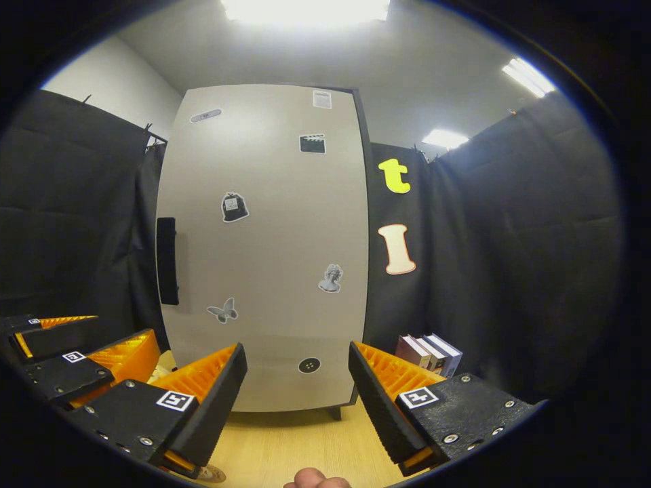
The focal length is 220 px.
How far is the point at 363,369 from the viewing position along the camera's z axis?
102 mm

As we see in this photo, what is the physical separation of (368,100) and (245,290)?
2159 millimetres

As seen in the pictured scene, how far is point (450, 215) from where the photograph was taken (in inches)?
34.97

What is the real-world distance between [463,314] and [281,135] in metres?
0.987

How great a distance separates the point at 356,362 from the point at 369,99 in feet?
7.325

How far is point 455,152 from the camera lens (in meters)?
0.901

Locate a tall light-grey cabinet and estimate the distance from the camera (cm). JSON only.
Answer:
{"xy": [268, 257], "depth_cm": 22.0}

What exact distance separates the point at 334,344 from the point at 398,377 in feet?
0.540

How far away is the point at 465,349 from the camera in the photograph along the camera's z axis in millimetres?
709

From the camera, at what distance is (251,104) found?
213 millimetres

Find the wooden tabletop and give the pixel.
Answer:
[280,447]

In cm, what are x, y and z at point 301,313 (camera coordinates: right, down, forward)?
(-2.5, 8.8, 22.9)

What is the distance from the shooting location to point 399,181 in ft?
3.120

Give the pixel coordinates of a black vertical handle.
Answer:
[166, 261]

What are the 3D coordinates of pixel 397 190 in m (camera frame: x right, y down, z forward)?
(0.341, -0.278, 0.946)

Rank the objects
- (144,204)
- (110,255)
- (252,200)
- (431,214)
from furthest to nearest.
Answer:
(431,214), (144,204), (110,255), (252,200)

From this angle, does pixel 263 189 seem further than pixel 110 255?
No

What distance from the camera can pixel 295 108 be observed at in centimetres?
22.9

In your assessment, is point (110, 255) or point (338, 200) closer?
point (338, 200)

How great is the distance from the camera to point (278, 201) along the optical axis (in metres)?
0.224
